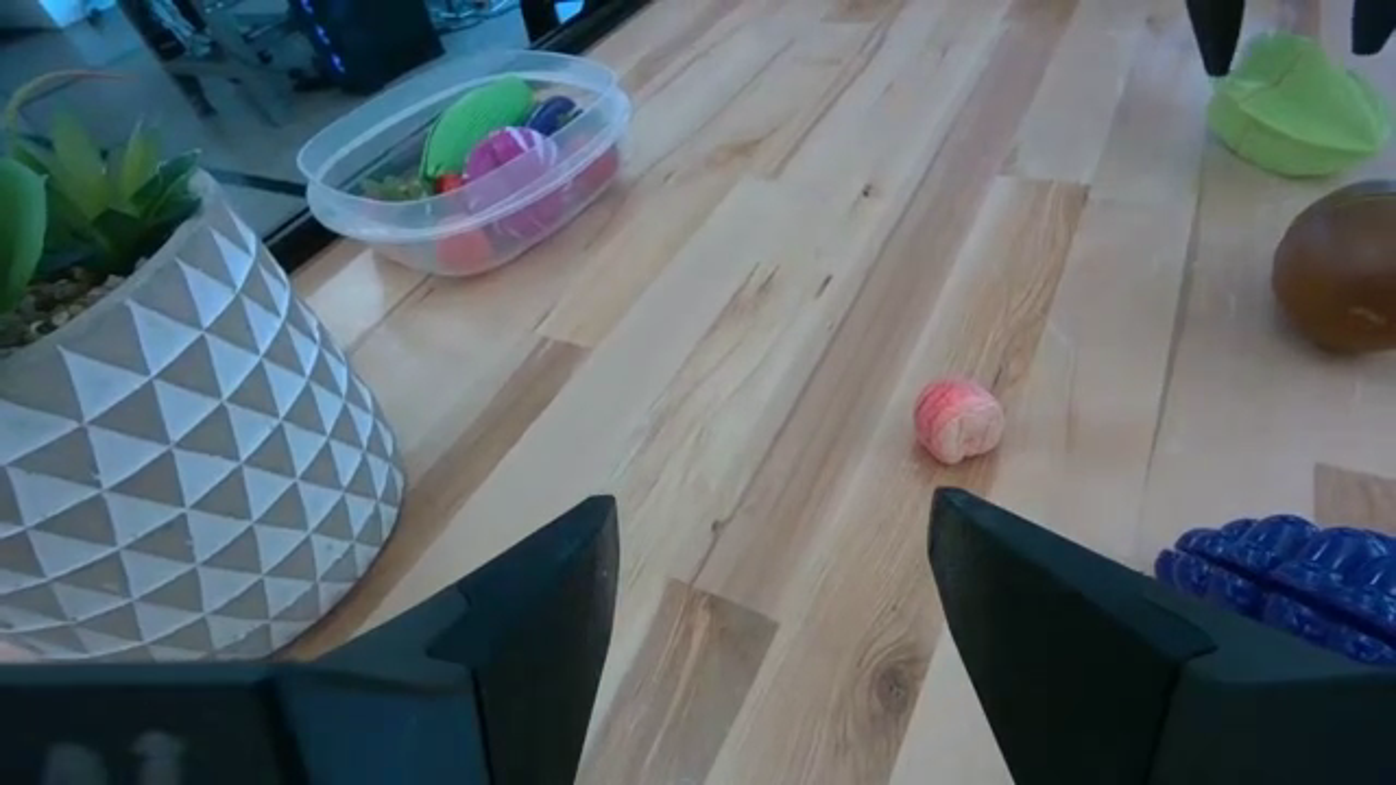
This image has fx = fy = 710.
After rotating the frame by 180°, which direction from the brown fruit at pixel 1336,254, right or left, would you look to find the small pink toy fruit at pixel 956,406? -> Right.
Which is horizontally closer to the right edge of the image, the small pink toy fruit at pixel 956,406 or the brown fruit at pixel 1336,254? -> The brown fruit.
